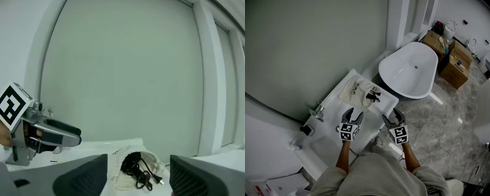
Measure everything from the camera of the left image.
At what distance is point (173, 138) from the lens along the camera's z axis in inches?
31.19

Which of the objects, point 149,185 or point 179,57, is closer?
point 149,185

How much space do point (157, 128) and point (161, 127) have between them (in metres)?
0.040

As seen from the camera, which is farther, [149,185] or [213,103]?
[213,103]

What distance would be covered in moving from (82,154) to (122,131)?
1.096 feet

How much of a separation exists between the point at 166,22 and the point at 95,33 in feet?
2.494

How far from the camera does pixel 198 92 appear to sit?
0.877 metres

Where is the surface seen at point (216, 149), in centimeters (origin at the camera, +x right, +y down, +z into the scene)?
(104.8, 57.2, 70.3)

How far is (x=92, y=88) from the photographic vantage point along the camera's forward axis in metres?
0.713

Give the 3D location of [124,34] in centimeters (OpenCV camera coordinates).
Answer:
(0.8, -54.5, 78.1)

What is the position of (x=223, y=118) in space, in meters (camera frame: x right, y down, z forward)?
(1.115, 0.202, 0.731)

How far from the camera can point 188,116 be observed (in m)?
0.835

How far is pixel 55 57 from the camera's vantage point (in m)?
0.687

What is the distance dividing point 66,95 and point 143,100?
0.590 m

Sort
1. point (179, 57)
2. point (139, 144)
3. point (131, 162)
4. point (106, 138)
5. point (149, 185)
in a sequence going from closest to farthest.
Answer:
1. point (149, 185)
2. point (131, 162)
3. point (139, 144)
4. point (106, 138)
5. point (179, 57)

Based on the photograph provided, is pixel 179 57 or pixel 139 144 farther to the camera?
pixel 179 57

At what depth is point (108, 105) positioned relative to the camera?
28.43 inches

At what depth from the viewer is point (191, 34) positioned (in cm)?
92.4

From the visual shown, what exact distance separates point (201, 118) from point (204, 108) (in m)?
0.121

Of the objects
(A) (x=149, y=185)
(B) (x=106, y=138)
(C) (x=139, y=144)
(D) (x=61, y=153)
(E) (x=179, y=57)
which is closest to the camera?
(A) (x=149, y=185)

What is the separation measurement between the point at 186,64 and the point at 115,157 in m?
1.051

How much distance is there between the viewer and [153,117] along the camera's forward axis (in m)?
0.771

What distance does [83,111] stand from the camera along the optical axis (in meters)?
0.692
